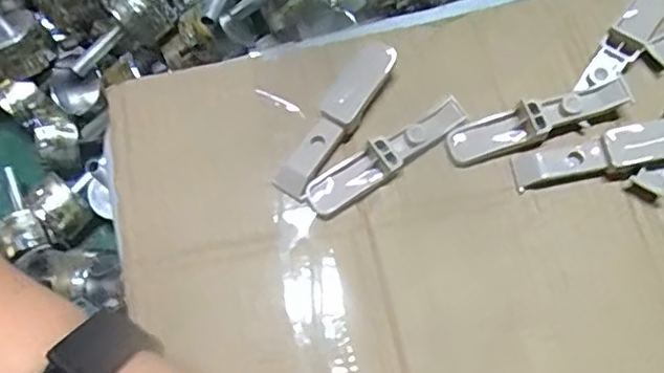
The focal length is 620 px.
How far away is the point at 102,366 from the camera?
0.217 m

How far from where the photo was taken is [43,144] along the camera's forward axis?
2.107 ft

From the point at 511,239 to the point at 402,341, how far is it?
8.0 centimetres

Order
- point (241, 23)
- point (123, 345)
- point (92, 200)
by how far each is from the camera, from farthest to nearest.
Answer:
point (92, 200) → point (241, 23) → point (123, 345)

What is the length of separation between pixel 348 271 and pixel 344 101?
9.5cm

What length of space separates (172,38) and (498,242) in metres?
0.396

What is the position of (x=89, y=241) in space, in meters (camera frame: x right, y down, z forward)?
(-0.239, 0.054, 0.614)

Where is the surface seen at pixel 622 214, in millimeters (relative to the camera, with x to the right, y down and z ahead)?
(155, 15, 332)

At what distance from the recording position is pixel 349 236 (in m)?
0.341

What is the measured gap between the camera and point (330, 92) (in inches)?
13.97

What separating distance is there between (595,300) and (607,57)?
5.38 inches

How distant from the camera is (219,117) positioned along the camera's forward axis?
361mm

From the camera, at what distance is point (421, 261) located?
0.337 metres

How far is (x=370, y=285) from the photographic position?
1.094ft

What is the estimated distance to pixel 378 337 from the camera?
0.324 metres

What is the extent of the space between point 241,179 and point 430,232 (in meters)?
0.109

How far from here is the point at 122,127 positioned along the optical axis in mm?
370

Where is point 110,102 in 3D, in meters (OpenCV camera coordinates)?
(-0.131, -0.050, 0.369)

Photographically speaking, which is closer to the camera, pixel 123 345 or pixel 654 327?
pixel 123 345

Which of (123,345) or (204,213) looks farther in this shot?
(204,213)

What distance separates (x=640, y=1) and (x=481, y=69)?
0.322 feet

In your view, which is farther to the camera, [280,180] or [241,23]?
[241,23]

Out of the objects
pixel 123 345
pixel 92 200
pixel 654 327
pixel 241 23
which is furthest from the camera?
pixel 92 200
